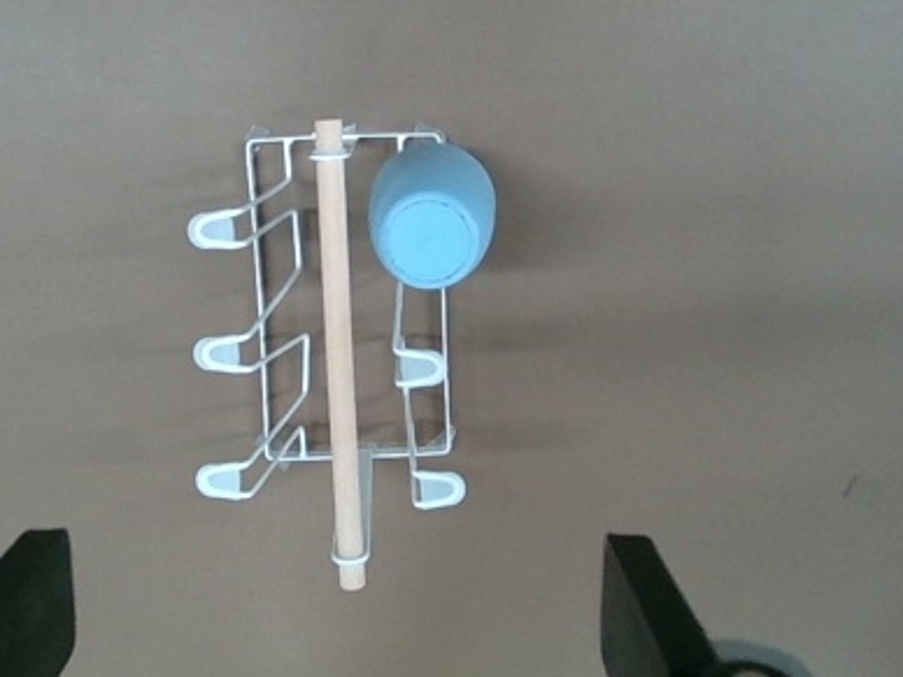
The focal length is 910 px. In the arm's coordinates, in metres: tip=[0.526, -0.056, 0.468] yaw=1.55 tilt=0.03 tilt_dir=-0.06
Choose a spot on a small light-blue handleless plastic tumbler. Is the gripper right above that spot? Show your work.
Small light-blue handleless plastic tumbler: pixel (429, 191)
Spot straight below the gripper: (380, 259)
Error right in the image: about 0.030 m
Error up in the image: about 0.055 m
Image right, in the arm's axes = (cos(yaw), sin(yaw)) = (cos(1.55), sin(1.55)) = (0.021, 1.000)
Image up, in the arm's axes = (-sin(yaw), cos(yaw)) = (-1.000, 0.021)
Move = error right * image right + error up * image up = 0.030 * (0.021, 1.000) + 0.055 * (-1.000, 0.021) = (-0.054, 0.031) m
Goal = tip + move = (0.526, -0.056) + (-0.054, 0.031) = (0.472, -0.025) m
Length of the move = sqrt((-0.054)^2 + 0.031^2) = 0.062 m
Lined up (within 0.02 m)? 0.062 >= 0.02, so no
